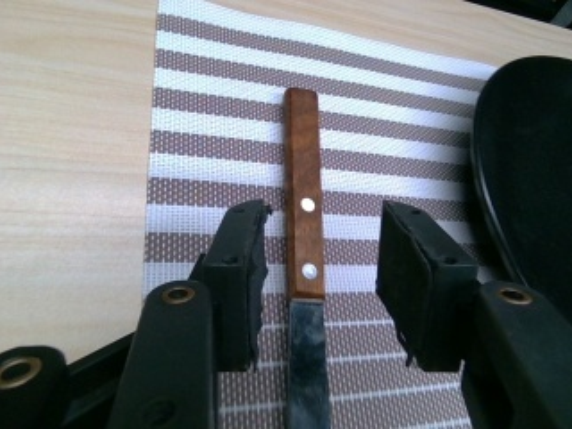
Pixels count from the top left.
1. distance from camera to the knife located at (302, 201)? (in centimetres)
Roughly 15.5 cm from the viewpoint.
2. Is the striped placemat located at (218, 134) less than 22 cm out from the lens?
Yes
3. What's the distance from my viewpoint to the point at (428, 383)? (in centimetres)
Roughly 14.6 cm from the viewpoint.
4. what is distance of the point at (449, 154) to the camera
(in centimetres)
It's 20.4 cm away.
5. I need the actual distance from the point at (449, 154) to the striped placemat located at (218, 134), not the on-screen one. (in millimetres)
My estimate is 122 mm.
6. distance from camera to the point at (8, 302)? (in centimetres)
Somewhere near 11.8 cm.
